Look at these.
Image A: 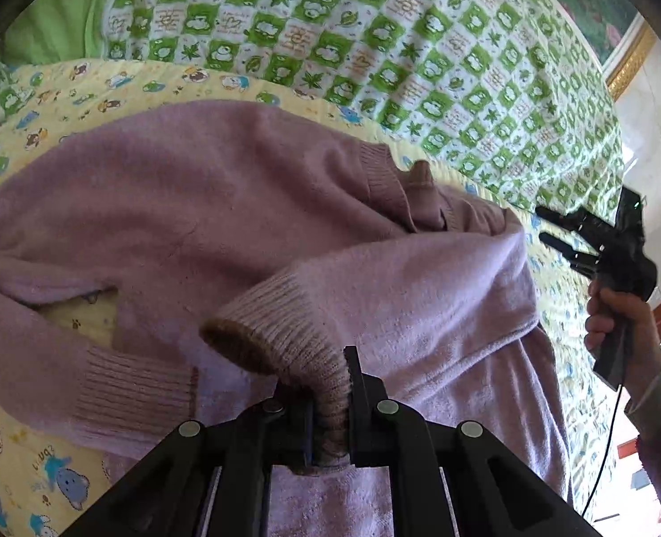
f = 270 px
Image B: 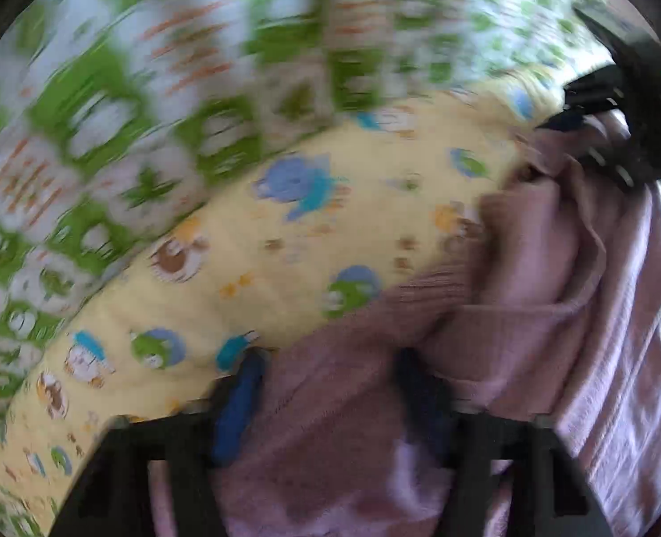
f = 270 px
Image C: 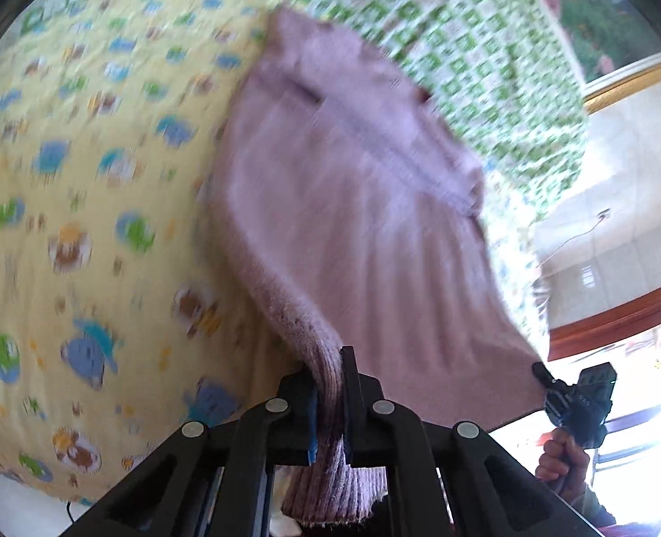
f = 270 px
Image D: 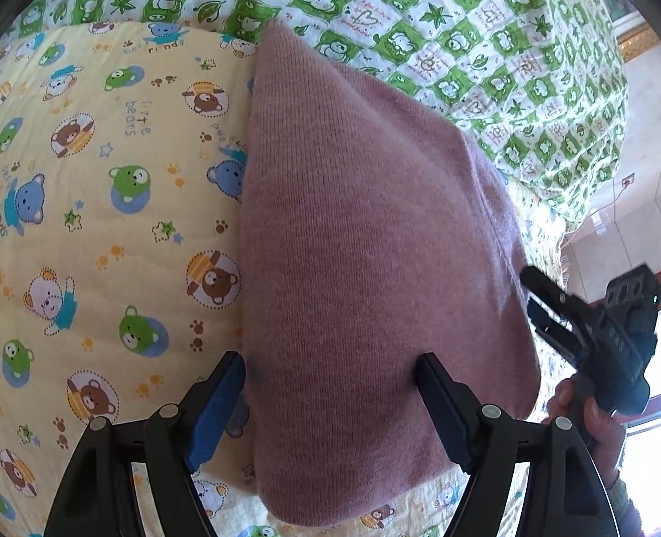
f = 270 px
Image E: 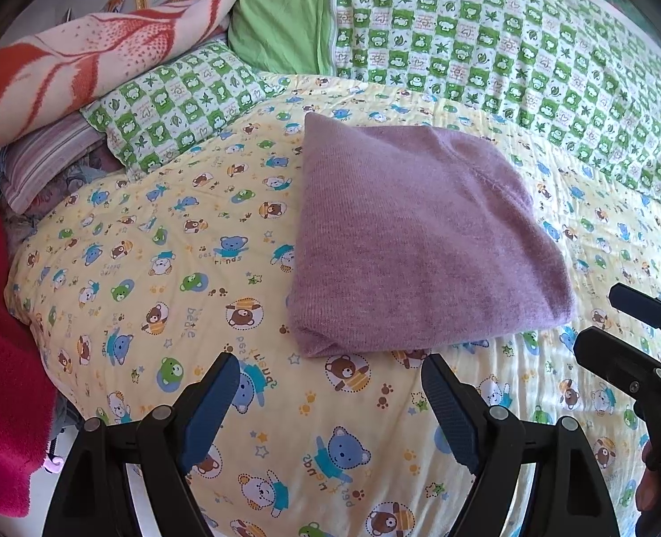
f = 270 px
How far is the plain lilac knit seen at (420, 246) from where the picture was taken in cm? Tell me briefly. The camera is 18.8 cm from the plain lilac knit seen at (420, 246).
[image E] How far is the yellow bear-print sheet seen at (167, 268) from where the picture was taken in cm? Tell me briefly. 24.8 cm.
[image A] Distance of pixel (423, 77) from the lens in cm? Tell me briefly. I'd say 30.1 cm.
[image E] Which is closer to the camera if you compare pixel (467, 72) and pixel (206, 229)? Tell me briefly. That would be pixel (206, 229).
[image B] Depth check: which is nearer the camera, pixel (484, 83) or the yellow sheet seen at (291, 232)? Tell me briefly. The yellow sheet seen at (291, 232), by the look of it.
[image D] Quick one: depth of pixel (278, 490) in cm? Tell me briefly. Around 9.8 cm.
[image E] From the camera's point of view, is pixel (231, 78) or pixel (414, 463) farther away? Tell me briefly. My answer is pixel (231, 78).
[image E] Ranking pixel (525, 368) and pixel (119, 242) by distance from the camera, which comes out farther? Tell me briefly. My answer is pixel (119, 242).
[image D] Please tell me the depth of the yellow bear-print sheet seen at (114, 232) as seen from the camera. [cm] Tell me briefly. 11.2 cm or so.
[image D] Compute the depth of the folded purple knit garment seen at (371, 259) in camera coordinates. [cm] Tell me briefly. Looks like 12.0 cm.
